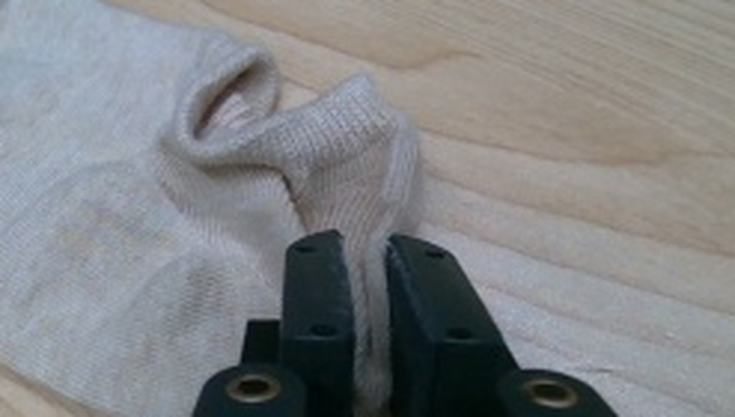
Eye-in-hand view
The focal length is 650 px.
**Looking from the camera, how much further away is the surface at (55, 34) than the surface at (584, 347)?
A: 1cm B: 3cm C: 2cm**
B

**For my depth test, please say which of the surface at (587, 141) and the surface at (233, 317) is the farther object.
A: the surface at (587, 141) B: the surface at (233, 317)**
A

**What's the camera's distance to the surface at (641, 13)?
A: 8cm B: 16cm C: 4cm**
B

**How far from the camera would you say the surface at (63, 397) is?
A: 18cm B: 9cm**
B

